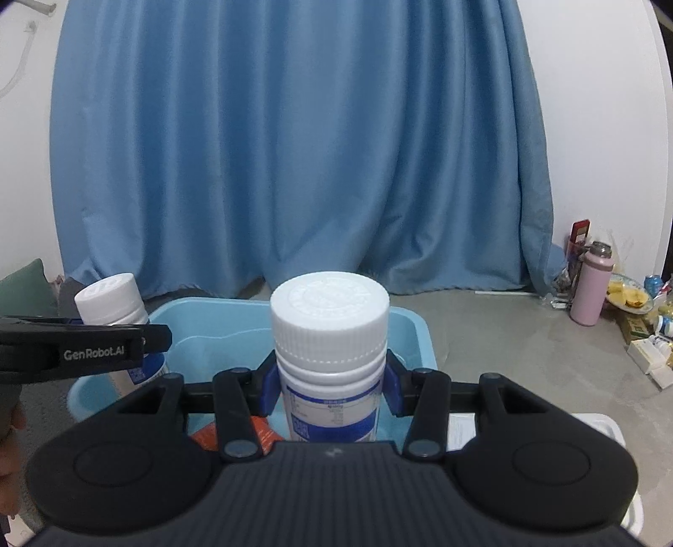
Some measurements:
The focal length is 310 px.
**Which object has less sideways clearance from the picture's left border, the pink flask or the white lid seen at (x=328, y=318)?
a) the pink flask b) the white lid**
b)

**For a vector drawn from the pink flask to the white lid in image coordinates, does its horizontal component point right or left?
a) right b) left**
b)

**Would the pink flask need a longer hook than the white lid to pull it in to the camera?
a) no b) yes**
b)

